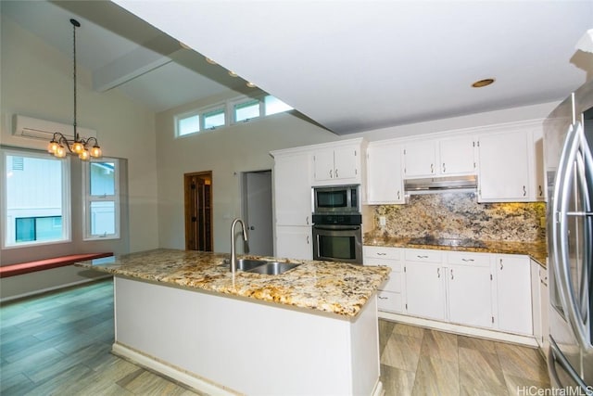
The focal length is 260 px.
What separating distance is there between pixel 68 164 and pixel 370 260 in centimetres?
583

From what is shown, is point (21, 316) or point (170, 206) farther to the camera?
point (170, 206)

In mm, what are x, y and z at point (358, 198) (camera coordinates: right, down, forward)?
(776, 12, 3248)

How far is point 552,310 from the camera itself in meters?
1.52

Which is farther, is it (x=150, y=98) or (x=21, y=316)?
(x=150, y=98)

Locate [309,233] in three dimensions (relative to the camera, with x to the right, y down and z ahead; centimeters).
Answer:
(18, 50, 366)

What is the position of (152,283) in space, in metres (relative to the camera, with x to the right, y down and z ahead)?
(-1.26, 0.74, 2.25)

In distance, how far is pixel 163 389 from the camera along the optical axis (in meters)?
2.03

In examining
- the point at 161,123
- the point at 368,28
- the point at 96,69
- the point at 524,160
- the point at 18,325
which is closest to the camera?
the point at 368,28

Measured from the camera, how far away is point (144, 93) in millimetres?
5652

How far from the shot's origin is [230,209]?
516 cm

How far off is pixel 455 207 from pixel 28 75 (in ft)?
22.9

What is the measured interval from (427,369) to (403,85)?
8.16ft

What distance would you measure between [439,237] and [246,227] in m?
3.30

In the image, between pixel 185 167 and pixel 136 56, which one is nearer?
pixel 136 56

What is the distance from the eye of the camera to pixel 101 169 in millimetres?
5453

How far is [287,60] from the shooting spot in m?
1.88

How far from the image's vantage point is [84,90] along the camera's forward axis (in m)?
5.04

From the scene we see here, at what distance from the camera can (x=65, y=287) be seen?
473cm

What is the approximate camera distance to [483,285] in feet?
8.68

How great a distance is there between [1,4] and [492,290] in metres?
7.75

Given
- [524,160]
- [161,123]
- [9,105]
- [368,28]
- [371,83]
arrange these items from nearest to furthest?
[368,28] → [371,83] → [524,160] → [9,105] → [161,123]

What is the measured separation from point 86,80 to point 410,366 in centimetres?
694
